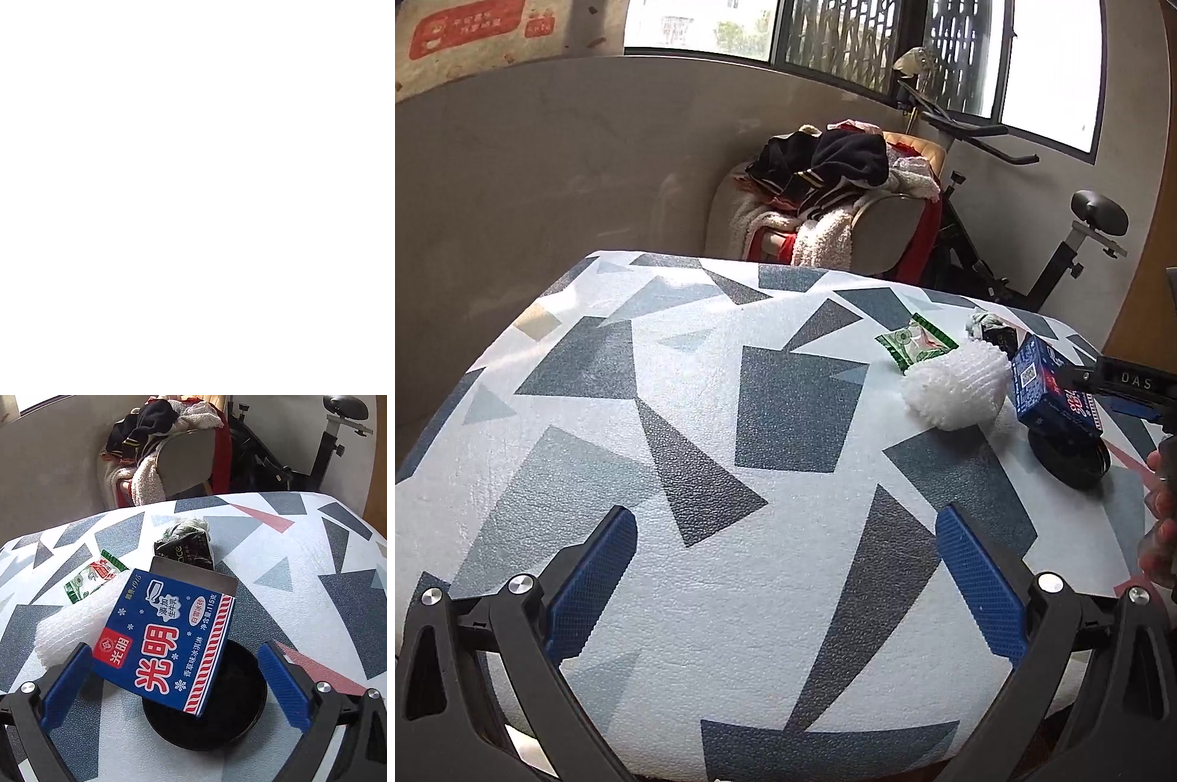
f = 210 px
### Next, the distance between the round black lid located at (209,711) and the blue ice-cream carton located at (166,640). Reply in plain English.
The distance of the round black lid located at (209,711) from the blue ice-cream carton located at (166,640) is about 65 millimeters.

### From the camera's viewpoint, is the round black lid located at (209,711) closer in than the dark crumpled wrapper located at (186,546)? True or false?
True

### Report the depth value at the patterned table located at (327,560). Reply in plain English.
Judging by eye, the patterned table located at (327,560) is 243 millimeters from the camera.

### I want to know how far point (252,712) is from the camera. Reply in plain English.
Measured from the camera, point (252,712) is 126 millimeters away.

